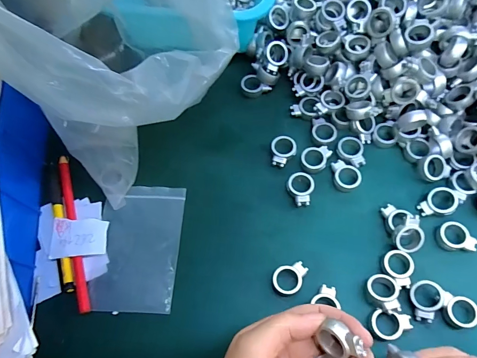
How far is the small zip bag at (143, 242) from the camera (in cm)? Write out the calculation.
Opposite edges: (144, 187), (128, 313)
Real size parallel to the image plane ≈ 12.3 cm
Apparent size = √((144 − 128)² + (313 − 187)²) = 127 px
Focal length ≈ 330 px
Distance from the camera = focal length × real size ÷ apparent size = 330 × 12.3 ÷ 127 = 32.0 cm
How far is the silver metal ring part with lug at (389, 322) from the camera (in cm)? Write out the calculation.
Opposite edges: (369, 326), (412, 326)
Real size parallel to the image plane ≈ 3.7 cm
Apparent size = 412 − 369 = 43 px
Distance from the camera = focal length × real size ÷ apparent size = 330 × 3.7 ÷ 43 = 28.4 cm
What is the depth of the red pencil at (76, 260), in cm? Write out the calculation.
Opposite edges: (60, 156), (85, 313)
Real size parallel to the image plane ≈ 15.6 cm
Apparent size = √((85 − 60)² + (313 − 156)²) = 159 px
Distance from the camera = focal length × real size ÷ apparent size = 330 × 15.6 ÷ 159 = 32.4 cm
